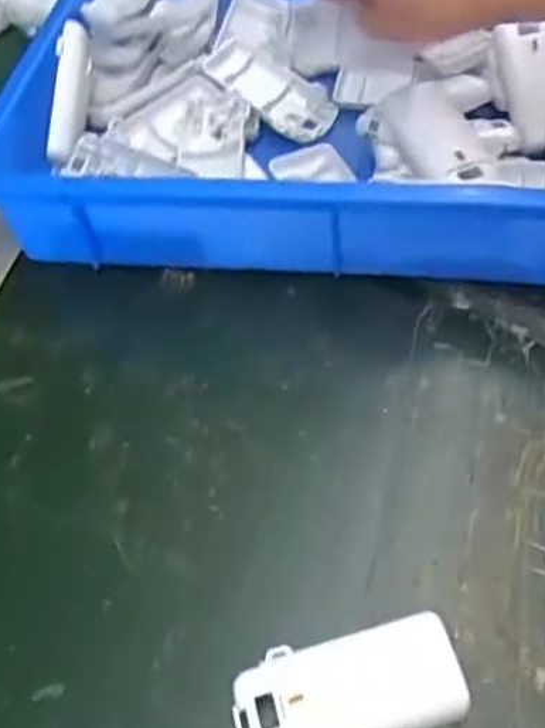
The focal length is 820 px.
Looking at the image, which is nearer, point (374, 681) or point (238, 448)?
point (374, 681)

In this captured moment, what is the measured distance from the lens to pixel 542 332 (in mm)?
449

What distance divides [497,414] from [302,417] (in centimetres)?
10.2

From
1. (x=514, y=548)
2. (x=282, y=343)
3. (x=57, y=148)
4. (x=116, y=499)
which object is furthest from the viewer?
(x=57, y=148)

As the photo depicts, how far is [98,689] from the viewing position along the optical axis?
0.369 m

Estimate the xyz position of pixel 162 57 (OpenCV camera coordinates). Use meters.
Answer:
(-0.082, -0.227, 0.600)

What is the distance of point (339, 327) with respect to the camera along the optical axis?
0.470m

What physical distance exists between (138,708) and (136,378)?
0.575 feet

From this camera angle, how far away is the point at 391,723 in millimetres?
333

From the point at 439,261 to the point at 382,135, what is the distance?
0.342 ft

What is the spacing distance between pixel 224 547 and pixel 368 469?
0.264 feet

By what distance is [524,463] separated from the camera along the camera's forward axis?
1.323ft

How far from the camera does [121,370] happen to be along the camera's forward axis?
471 millimetres

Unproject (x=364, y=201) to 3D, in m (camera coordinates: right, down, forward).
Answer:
(0.048, -0.085, 0.424)

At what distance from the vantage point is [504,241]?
1.425 feet

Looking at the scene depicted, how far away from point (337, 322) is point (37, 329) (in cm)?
18.0

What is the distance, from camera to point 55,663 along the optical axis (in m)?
0.378

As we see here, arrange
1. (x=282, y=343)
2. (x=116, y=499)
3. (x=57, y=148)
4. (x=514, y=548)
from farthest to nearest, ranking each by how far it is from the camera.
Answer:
1. (x=57, y=148)
2. (x=282, y=343)
3. (x=116, y=499)
4. (x=514, y=548)

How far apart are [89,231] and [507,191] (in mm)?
241

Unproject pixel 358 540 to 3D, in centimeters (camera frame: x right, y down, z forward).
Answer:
(4.1, 8.3, 39.3)

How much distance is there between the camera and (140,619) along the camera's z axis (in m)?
0.386

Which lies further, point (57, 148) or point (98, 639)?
point (57, 148)

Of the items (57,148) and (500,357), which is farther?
(57,148)
